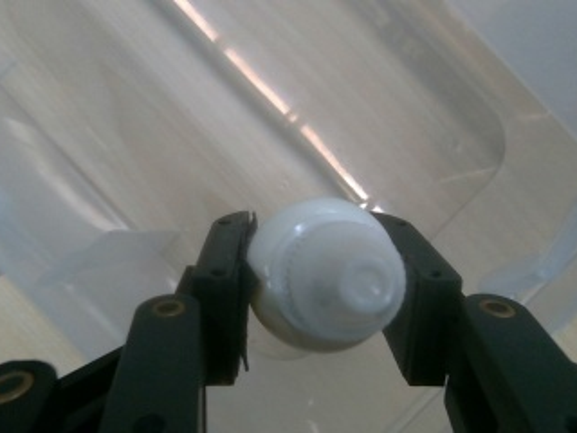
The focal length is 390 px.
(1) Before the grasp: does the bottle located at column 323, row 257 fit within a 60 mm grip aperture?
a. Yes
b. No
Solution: a
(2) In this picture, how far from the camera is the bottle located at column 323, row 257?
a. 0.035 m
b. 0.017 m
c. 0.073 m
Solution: c
